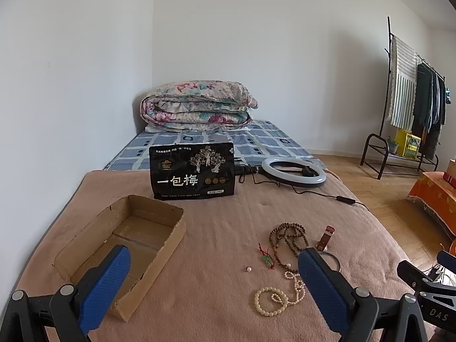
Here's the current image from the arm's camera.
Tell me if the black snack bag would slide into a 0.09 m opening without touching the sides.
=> no
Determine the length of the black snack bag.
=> approx. 0.233 m
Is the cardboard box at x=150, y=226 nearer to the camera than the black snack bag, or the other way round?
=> the cardboard box
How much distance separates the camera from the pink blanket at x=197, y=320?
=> approx. 0.274 m
